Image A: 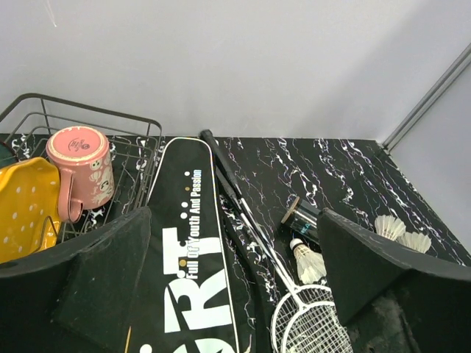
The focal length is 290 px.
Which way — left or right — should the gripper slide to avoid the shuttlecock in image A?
left

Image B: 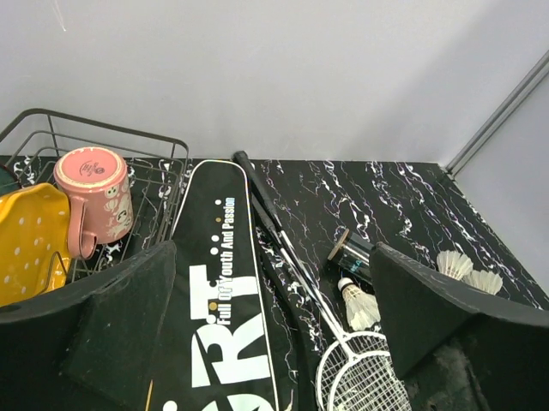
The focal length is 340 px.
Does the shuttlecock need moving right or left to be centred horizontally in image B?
left

